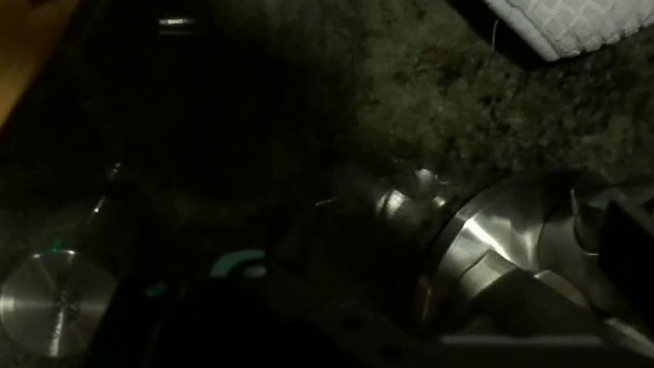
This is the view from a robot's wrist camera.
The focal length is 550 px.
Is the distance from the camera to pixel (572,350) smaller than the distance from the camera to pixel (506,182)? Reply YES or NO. YES
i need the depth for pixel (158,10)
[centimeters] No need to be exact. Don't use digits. Twenty-nine centimetres
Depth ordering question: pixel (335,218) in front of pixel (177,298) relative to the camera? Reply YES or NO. NO
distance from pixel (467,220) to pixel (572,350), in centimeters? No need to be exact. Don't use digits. Twenty-six centimetres
